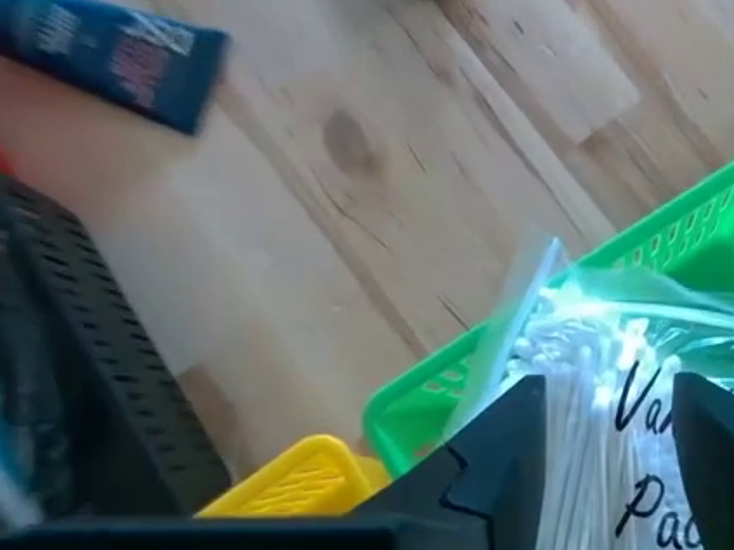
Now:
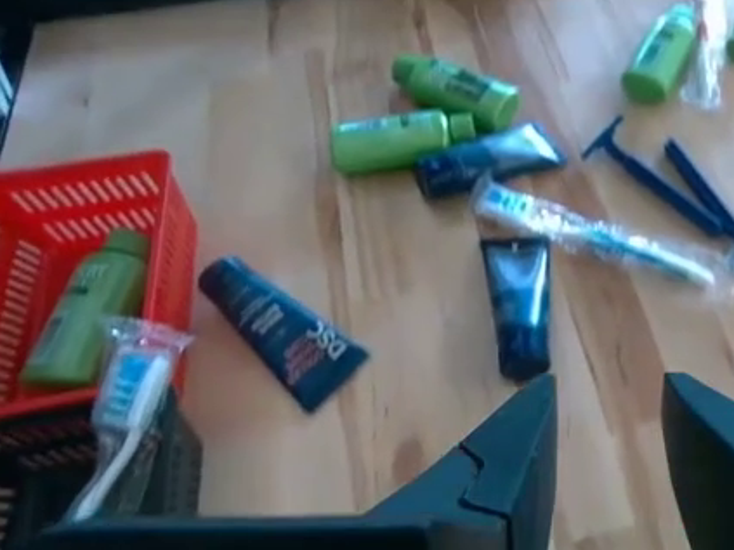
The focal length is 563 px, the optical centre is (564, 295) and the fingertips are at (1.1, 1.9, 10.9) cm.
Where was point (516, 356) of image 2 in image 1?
out of view
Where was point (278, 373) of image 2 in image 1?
[115, 98]
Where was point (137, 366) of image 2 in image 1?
out of view
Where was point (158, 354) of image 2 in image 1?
out of view
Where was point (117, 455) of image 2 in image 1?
out of view
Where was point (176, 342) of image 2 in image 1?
out of view
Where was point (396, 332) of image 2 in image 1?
out of view
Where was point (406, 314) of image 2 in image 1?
out of view
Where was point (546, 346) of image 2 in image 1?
out of view
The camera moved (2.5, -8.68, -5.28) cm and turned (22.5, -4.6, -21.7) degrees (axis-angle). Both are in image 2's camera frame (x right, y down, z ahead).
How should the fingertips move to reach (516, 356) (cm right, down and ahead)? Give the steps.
Match in image 1: out of view, so can't triangulate
Depth by eye ≈ 30.6 cm
Right of the camera = (x - centre x) · depth / focal length = (516 - 564) · 30.6 / 563 = -2.6 cm
Down from the camera = (y - centre y) · depth / focal length = (356 - 295) · 30.6 / 563 = 3.3 cm
Offset = (right, down, depth) - fingertips = (-2.6, 3.3, 30.6) - (1.1, 1.9, 10.9) = (-3.7, 1.4, 19.7) cm
Between the fingers? no
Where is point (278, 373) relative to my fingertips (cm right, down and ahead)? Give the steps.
Match in image 1: (115, 98)
Lens distortion: small
Without the rotation = (115, 98) rotated by (-22.5, 4.6, 21.7) degrees = (272, 205)
Parallax in y = 205 - 373 = -168 px
Pixels from centre = 205 - 295 = -90 px
Depth = (focal length · move down - pixels from centre · move ahead) / parallax = (563 · (-8.68) - (-90) · (-5.28)) / (-168) = (-4886.84 - 475.2) / (-168) = -5362.04 / (-168) = 31.9 cm
Right of the camera ≈ -16.4 cm
Down from the camera ≈ 4.5 cm
Offset = (right, down, depth) - fingertips = (-16.4, 4.5, 31.9) - (1.1, 1.9, 10.9) = (-17.5, 2.6, 21.0) cm
Between the fingers? no
